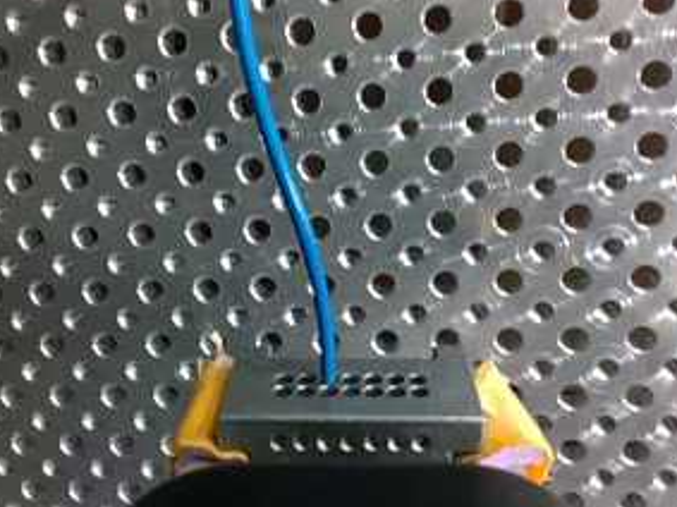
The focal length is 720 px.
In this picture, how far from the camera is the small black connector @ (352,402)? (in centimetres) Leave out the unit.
12.1
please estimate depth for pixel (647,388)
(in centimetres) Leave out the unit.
23.1
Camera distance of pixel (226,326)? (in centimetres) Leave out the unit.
24.7
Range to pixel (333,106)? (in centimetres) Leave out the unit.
22.2
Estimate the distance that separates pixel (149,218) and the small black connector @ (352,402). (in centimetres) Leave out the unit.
14.1
